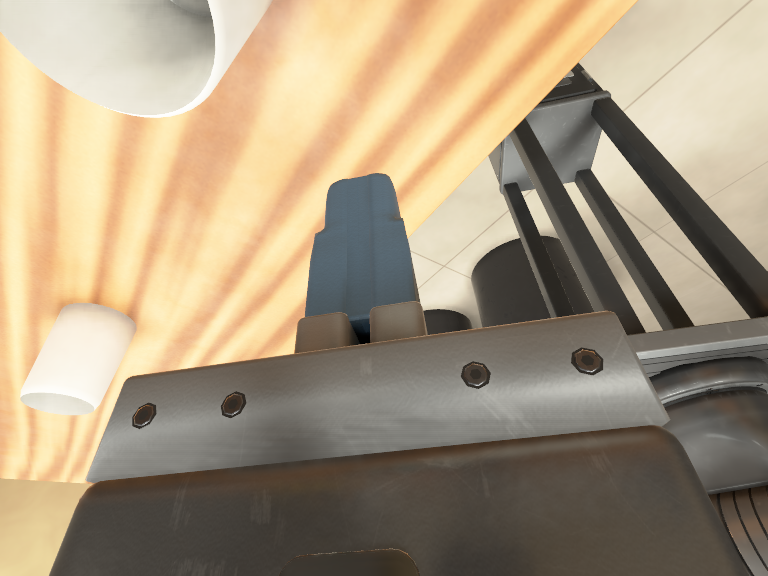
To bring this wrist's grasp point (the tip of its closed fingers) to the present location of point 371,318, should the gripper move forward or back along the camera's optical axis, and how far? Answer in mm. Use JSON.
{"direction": "back", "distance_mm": 49}

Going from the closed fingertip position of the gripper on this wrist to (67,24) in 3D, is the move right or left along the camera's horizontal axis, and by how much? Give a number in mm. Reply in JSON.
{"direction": "left", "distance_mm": 127}

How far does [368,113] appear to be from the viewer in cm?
28.3

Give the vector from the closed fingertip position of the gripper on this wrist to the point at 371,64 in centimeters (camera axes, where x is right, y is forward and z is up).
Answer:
(-0.4, 12.7, 13.0)

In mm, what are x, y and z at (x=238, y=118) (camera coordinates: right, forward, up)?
(-109, 281, 127)

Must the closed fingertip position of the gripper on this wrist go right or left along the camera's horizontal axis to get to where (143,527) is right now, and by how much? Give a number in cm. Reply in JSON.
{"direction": "left", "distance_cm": 3.2}

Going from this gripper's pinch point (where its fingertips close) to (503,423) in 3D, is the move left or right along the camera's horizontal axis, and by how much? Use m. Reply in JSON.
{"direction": "right", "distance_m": 0.023}

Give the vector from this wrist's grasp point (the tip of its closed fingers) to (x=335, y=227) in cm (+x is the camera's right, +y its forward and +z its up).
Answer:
(-0.9, -2.8, -0.7)

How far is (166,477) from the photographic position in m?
0.062

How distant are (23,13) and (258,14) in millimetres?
91

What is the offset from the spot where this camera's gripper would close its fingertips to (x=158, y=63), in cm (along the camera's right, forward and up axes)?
(-10.5, 5.2, 8.6)

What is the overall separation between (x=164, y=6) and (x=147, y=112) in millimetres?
108

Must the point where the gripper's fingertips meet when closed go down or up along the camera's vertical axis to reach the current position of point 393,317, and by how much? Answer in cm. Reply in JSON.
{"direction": "down", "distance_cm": 2.9}

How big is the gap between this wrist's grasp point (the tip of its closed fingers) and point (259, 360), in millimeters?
71

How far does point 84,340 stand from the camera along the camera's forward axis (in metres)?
0.423

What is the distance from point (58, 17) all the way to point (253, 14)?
7.7 centimetres

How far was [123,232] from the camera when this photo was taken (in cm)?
36.3

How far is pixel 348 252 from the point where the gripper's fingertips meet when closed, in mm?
37

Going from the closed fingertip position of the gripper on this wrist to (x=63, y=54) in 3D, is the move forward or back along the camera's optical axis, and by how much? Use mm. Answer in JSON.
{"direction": "forward", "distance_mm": 20}

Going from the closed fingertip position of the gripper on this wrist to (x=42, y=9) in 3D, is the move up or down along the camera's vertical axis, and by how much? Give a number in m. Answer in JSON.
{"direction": "up", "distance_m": 0.085}
